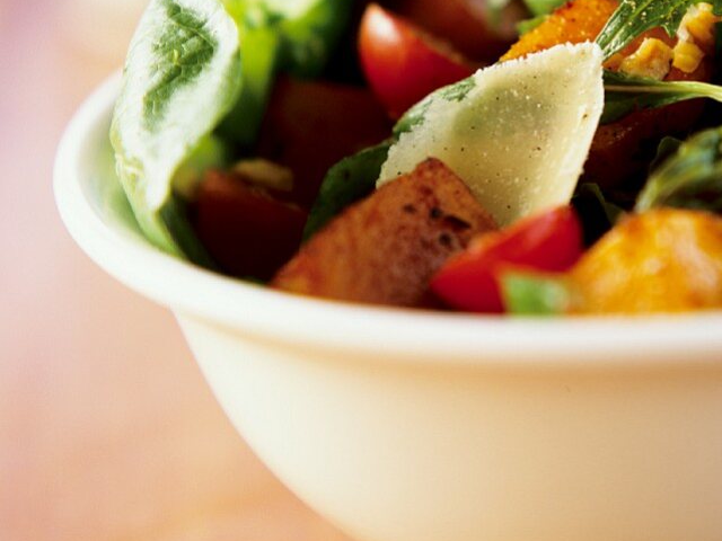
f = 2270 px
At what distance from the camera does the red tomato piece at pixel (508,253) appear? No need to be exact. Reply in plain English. Roughly 30 cm.
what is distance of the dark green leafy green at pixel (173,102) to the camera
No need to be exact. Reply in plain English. Roughly 33 cm.
